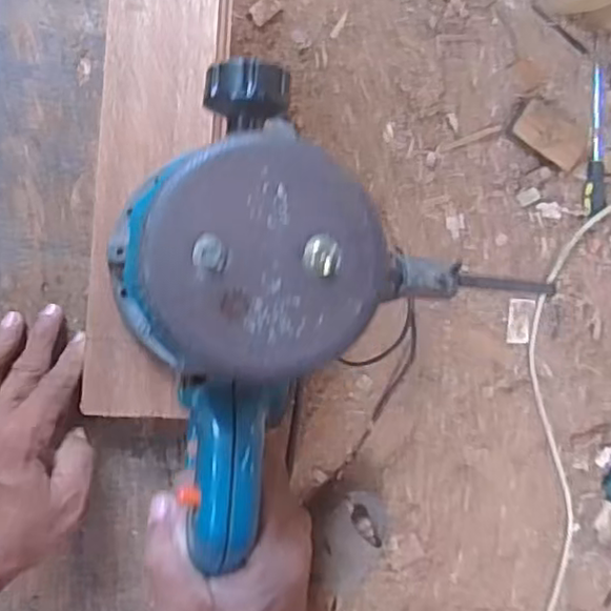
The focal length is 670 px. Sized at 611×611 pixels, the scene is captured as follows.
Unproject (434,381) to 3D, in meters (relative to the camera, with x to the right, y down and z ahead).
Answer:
(0.205, 0.113, 1.229)

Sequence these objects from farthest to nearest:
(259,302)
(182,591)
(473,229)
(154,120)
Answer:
(473,229) > (154,120) > (182,591) > (259,302)

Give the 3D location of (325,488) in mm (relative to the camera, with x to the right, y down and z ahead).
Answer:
(19, 284, 1184)

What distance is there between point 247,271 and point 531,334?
1057 mm

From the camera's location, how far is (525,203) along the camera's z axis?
1234 mm

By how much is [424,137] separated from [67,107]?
81.4cm

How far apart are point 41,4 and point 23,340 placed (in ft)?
0.832

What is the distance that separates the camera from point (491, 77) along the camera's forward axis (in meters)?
1.205

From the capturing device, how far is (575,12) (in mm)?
1204

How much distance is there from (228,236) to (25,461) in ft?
0.766

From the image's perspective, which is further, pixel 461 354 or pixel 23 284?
pixel 461 354

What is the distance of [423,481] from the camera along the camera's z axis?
1.232 m

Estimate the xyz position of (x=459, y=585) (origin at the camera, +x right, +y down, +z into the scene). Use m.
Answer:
(0.232, 0.438, 1.248)

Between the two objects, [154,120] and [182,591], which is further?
[154,120]

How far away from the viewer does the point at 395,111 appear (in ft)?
3.805

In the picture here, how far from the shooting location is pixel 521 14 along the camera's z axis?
3.928 ft

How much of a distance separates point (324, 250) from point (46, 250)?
0.923 feet

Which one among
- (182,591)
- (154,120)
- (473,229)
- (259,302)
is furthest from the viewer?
(473,229)

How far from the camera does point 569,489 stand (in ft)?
4.171

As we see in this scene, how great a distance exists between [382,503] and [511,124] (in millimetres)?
675

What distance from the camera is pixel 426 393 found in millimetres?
1228

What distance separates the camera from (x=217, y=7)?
457mm
